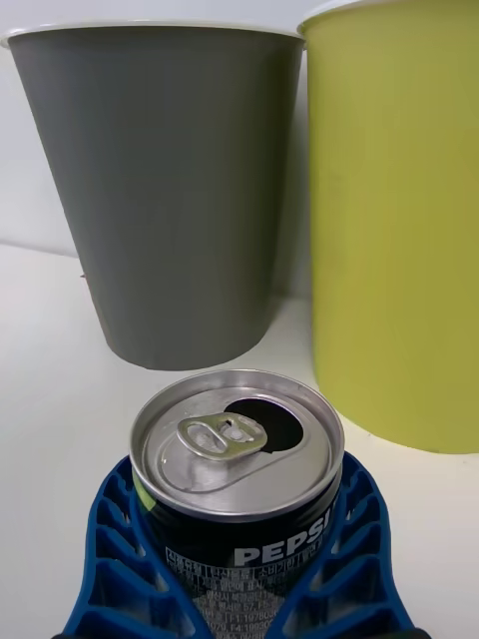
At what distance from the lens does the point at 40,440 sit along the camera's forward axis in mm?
257

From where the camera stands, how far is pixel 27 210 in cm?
56.6

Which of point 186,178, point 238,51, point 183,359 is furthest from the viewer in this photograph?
point 183,359

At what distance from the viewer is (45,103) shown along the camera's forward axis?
0.229 m

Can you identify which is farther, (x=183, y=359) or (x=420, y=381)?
(x=183, y=359)

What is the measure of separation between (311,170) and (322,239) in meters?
0.041

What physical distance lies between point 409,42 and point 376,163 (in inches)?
1.81

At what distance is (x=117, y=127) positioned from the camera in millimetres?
219

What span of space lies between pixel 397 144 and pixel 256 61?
10.1cm

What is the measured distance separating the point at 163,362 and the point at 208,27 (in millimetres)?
225

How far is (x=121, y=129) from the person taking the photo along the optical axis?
0.219 m

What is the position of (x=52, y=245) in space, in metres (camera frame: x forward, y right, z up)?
(0.574, -0.269, 0.114)

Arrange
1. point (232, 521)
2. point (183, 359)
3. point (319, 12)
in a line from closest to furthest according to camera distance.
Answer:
1. point (232, 521)
2. point (319, 12)
3. point (183, 359)

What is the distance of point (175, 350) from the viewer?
314 millimetres

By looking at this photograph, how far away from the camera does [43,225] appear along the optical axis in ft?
1.849

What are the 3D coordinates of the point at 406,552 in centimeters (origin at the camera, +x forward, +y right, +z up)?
(19.0, 8.4, -11.3)

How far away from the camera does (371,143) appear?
17.6cm

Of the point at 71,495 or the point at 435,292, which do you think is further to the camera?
the point at 71,495

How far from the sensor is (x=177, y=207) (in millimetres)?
248

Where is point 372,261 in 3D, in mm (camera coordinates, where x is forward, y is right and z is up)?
(204, 71, 32)

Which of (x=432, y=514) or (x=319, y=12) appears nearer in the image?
(x=319, y=12)

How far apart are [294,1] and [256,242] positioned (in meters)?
0.207
